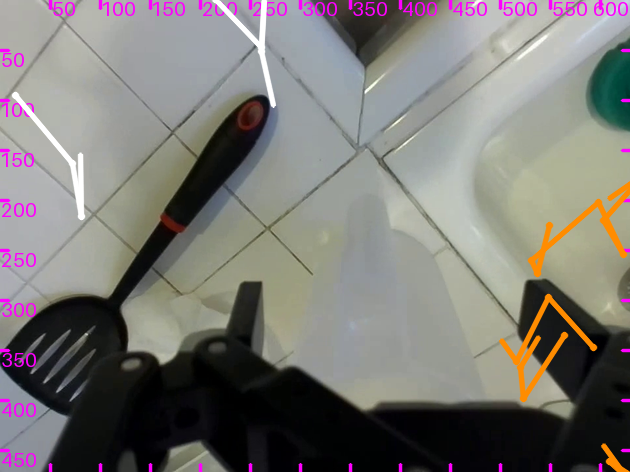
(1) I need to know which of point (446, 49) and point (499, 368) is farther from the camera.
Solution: Point (499, 368) sits farther back.
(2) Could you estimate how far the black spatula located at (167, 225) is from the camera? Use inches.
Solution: Looks like 15.5 in.
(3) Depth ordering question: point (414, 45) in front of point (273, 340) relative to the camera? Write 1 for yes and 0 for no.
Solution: 1
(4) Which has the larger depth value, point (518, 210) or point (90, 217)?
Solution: I think point (518, 210).
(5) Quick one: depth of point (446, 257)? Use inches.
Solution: Roughly 16.4 in.
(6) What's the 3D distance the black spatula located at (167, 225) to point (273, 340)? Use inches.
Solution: Around 6.1 in.
